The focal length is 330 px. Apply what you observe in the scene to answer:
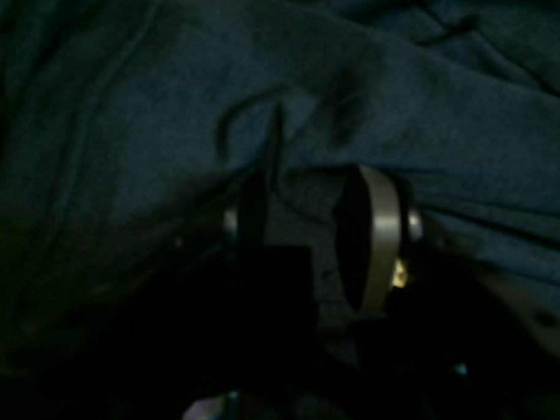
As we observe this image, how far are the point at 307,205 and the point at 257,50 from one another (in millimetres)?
56

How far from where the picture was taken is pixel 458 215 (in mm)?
112

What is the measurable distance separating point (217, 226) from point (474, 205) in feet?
0.29

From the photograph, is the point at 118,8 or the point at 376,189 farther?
the point at 118,8

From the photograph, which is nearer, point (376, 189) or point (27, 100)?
point (376, 189)

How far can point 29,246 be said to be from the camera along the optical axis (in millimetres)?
112

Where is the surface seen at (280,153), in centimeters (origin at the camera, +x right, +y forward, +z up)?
(0.1, 11.1, 1.9)

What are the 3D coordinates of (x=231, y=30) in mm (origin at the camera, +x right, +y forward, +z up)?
(-16, 116, 61)

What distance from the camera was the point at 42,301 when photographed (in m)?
0.11

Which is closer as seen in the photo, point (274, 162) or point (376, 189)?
point (376, 189)

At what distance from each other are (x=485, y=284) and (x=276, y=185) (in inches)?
2.74

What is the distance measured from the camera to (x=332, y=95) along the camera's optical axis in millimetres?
112

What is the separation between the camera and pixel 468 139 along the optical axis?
4.17 inches

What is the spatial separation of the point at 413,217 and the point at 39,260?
11.3cm

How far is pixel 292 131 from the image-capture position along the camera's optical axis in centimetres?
11.2

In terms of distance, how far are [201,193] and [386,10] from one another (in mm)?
101

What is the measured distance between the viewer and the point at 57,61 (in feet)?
0.39

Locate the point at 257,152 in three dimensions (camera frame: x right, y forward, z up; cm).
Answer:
(-0.7, 11.4, 1.9)

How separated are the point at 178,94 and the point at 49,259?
0.07 m

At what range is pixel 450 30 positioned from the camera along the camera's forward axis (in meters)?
0.12

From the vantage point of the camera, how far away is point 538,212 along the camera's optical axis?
0.355 ft
